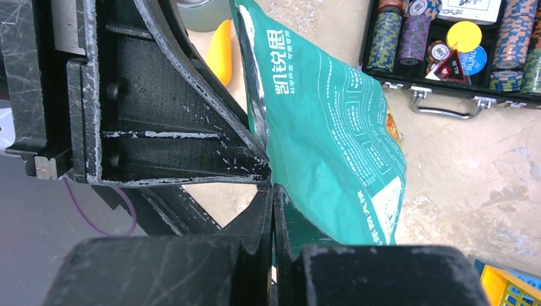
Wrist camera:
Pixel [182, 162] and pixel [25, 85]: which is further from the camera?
pixel [182, 162]

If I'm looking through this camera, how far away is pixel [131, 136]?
~11.9 centimeters

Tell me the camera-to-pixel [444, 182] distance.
~46.3 centimeters

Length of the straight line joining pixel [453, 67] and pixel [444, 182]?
~18.7 centimeters

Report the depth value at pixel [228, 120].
~12.5 centimeters

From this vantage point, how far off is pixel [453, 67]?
~43.9 centimeters

